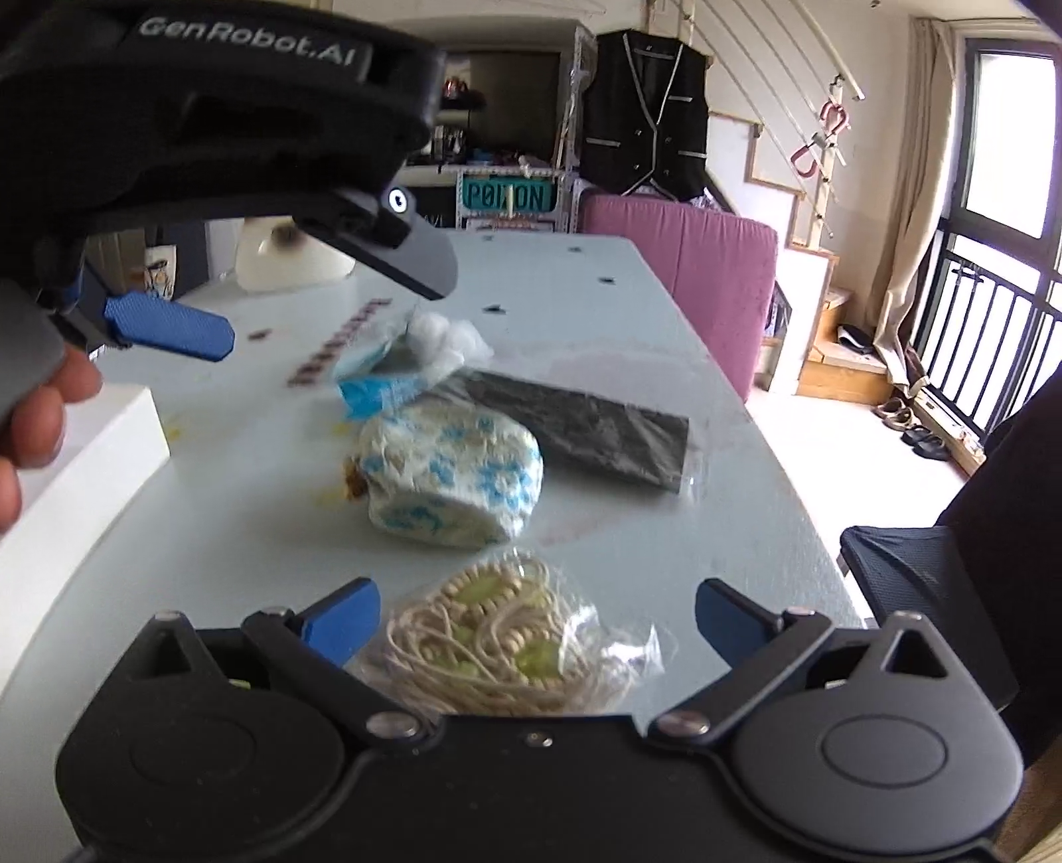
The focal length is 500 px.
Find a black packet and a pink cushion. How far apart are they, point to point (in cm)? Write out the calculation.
Black packet: pixel (606, 435), depth ≈ 30.0 cm
Pink cushion: pixel (713, 261), depth ≈ 158.9 cm
Difference in the image plane ≈ 90.2 cm
Depth difference = 158.9 - 30.0 = 128.9 cm
Straight-line distance = √(difference in the image plane² + depth difference²) = √(90.2² + 128.9²) = 157.3 cm
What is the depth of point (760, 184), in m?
1.566
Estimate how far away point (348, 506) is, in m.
0.240
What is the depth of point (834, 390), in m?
2.058
